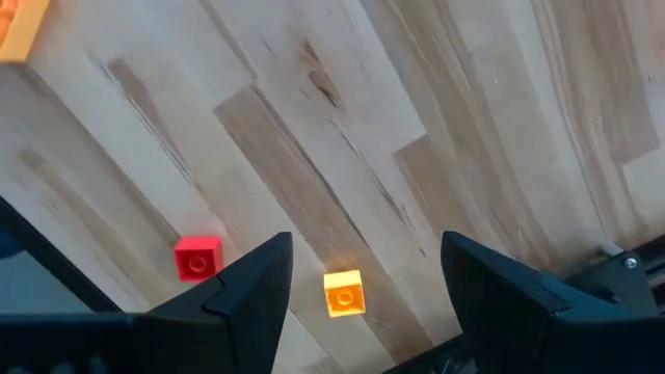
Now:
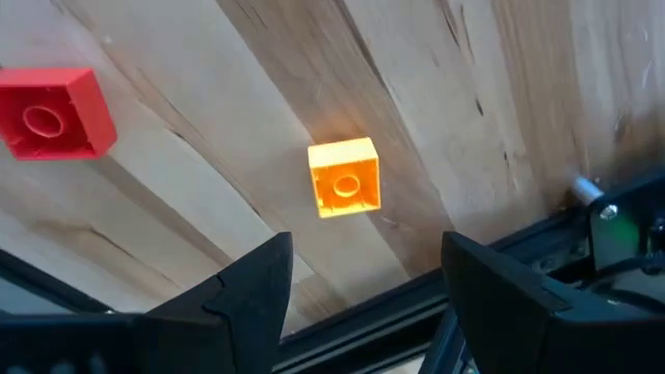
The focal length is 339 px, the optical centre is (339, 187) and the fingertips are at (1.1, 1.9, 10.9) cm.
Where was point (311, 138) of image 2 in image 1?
[326, 269]
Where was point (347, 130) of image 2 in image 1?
[346, 265]
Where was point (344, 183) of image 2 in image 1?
[343, 297]
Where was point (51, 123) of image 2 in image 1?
[200, 264]
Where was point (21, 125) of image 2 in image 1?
[187, 266]
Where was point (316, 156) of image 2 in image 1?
[328, 280]
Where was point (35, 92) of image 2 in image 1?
[196, 251]
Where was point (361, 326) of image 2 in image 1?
out of view
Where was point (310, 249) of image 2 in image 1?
[325, 339]
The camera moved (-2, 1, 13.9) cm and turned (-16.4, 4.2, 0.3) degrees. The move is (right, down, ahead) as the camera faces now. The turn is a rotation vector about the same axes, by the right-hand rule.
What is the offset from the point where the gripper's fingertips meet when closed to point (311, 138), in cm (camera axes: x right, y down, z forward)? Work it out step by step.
Match in image 1: (326, 269)
Lens distortion: small
With the camera's turn undone = (326, 269) rotated by (16.4, -4.2, -0.3) degrees = (302, 171)
Disparity in y = 171 - 138 = 33 px
Pixels from centre = 171 - 187 = -16 px
Depth = (focal length × move down - pixels from centre × move ahead) / disparity = (339 × 1 - (-16) × 13.9) / 33 = (339 - (-222.4)) / 33 = 561.4 / 33 = 17.0 cm
Right of the camera = (x - centre x) × depth / focal length = (311 - 339) × 17.0 / 339 = -1.4 cm
Down from the camera = (y - centre y) × depth / focal length = (138 - 187) × 17.0 / 339 = -2.5 cm
Offset = (right, down, depth) - fingertips = (-1.4, -2.5, 17.0) - (1.1, 1.9, 10.9) = (-2.5, -4.4, 6.1) cm
Would the fingertips close on that exact spot? no
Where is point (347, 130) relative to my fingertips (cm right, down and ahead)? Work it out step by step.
Match in image 1: (346, 265)
Lens distortion: small
With the camera's turn undone = (346, 265) rotated by (16.4, -4.2, -0.3) degrees = (321, 167)
Disparity in y = 167 - 130 = 37 px
Pixels from centre = 167 - 187 = -20 px
Depth = (focal length × move down - pixels from centre × move ahead) / disparity = (339 × 1 - (-20) × 13.9) / 37 = (339 - (-278)) / 37 = 617 / 37 = 16.7 cm
Right of the camera = (x - centre x) × depth / focal length = (347 - 339) × 16.7 / 339 = 0.4 cm
Down from the camera = (y - centre y) × depth / focal length = (130 - 187) × 16.7 / 339 = -2.8 cm
Offset = (right, down, depth) - fingertips = (0.4, -2.8, 16.7) - (1.1, 1.9, 10.9) = (-0.7, -4.7, 5.8) cm
Would the fingertips close on that exact spot? no
